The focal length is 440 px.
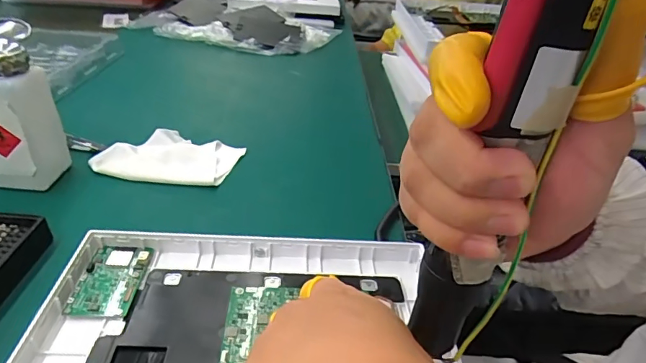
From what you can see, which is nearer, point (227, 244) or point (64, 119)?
point (227, 244)

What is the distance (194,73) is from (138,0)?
17.81 inches

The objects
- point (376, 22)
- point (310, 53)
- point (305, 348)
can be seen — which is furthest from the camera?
point (376, 22)

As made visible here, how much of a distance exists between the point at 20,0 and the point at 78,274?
1.019 m

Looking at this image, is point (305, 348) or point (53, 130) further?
point (53, 130)

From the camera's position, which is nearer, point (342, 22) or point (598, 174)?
point (598, 174)

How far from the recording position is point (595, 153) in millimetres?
177

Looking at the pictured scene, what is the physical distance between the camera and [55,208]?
419mm

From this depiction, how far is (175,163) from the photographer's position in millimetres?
456

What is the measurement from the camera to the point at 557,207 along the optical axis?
189mm

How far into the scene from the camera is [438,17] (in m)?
0.755

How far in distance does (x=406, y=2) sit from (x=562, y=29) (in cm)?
71.0

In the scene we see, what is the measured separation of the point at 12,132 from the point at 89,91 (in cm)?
24.9

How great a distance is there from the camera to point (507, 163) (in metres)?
0.165

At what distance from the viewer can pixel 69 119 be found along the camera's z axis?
23.29 inches

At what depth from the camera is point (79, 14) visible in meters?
1.020

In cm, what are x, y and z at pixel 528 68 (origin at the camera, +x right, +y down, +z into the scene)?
(7.2, -4.0, 15.6)

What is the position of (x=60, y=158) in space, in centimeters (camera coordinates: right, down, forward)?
(-25.2, -2.3, 42.8)

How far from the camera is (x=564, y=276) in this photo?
249 millimetres

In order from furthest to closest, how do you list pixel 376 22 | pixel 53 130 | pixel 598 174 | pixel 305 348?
pixel 376 22 → pixel 53 130 → pixel 598 174 → pixel 305 348

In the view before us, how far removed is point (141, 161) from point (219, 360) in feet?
0.852

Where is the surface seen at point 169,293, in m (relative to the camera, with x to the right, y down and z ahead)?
(-0.106, 0.077, 0.305)

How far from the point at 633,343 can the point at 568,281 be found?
0.209 metres
